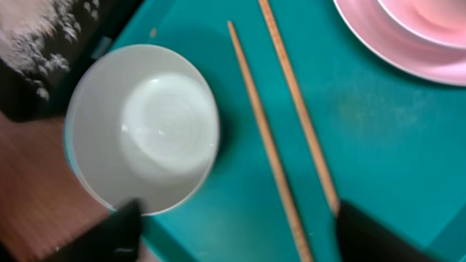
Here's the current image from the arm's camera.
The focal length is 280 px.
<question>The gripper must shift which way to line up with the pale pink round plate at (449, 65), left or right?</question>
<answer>Right, I think.</answer>
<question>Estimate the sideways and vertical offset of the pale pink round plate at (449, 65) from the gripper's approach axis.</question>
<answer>It's 0.142 m right and 0.023 m up.</answer>
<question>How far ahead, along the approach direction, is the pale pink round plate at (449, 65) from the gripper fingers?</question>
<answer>The pale pink round plate at (449, 65): 0.111 m.</answer>
